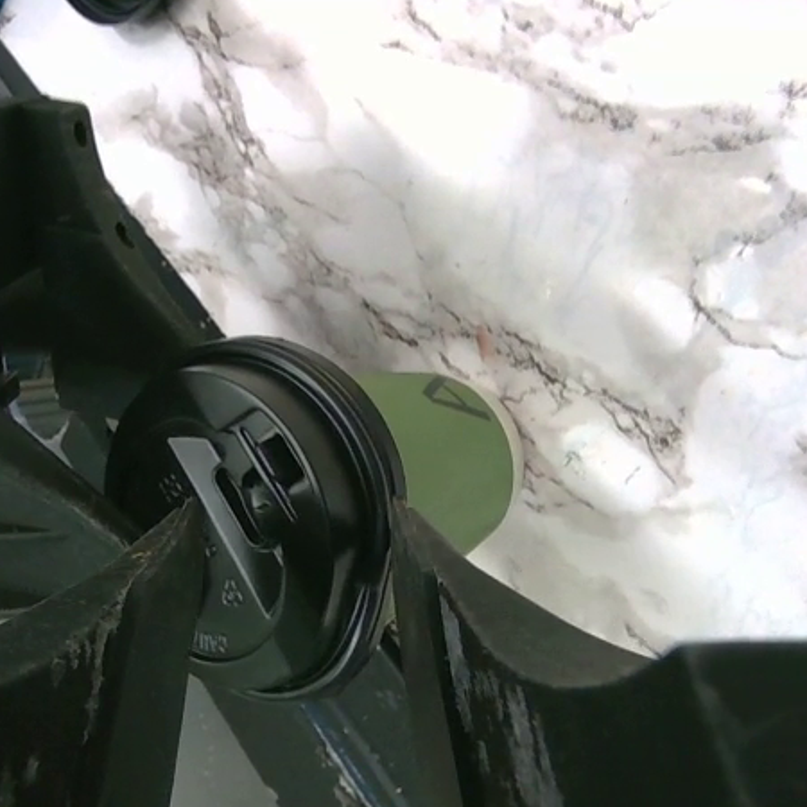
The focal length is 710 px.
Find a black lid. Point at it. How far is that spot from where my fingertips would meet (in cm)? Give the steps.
Where the fingertips would meet: at (295, 522), depth ≈ 14.9 cm
Black lid: at (257, 429), depth ≈ 15.0 cm
Ahead = object depth - fingertip depth = 15.0 - 14.9 = 0.1 cm
Right of the fingertips ≈ -0.8 cm
Down from the fingertips ≈ -1.9 cm
Straight-line distance = √(ahead² + right² + down²) = √(0.1² + (-0.8)² + (-1.9)²) = 2.1 cm
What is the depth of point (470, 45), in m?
0.234
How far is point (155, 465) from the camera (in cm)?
16.6
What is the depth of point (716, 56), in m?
0.189
